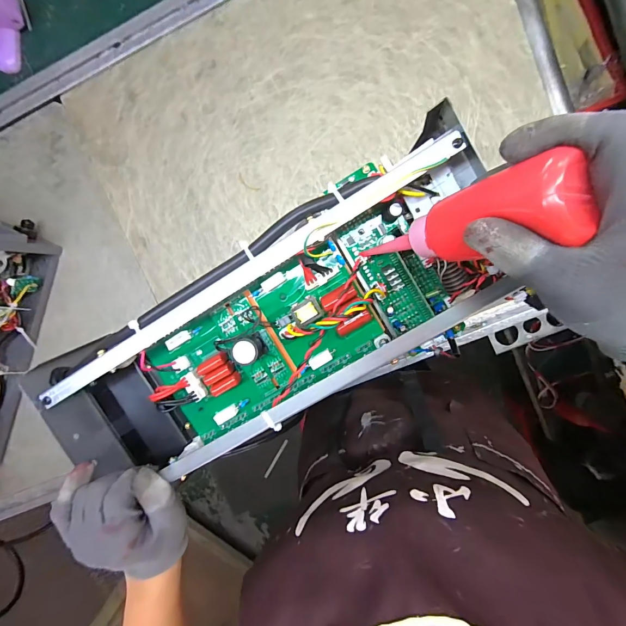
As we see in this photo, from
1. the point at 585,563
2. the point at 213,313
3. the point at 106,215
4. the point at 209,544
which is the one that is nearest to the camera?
the point at 585,563

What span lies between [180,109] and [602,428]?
1184 millimetres

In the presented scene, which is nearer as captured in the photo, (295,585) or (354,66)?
(295,585)

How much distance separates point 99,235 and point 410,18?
0.607 metres

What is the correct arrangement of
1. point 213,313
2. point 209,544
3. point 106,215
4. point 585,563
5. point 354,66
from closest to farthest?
1. point 585,563
2. point 213,313
3. point 354,66
4. point 106,215
5. point 209,544

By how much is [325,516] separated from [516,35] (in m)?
0.675

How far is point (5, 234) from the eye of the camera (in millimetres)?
491

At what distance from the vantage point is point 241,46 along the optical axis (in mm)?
520

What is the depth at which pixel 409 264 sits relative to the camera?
0.312m

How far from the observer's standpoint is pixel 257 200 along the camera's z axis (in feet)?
1.816

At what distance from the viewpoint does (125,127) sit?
55.3 centimetres

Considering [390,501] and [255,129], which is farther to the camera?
[255,129]

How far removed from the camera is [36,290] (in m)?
0.585

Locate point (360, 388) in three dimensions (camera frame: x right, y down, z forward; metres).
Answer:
(0.079, 0.127, 0.556)

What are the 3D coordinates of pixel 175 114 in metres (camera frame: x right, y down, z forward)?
(-0.224, -0.323, 0.542)

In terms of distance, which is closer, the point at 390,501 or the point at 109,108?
the point at 390,501

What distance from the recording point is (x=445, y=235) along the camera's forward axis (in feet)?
0.691

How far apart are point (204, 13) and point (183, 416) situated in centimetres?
60.8

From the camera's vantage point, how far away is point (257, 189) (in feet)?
1.803

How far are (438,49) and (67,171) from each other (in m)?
0.632

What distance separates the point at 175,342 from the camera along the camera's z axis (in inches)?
12.73

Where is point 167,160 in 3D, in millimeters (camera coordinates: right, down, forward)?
(-242, -255, 556)

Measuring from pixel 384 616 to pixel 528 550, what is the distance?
0.093 metres
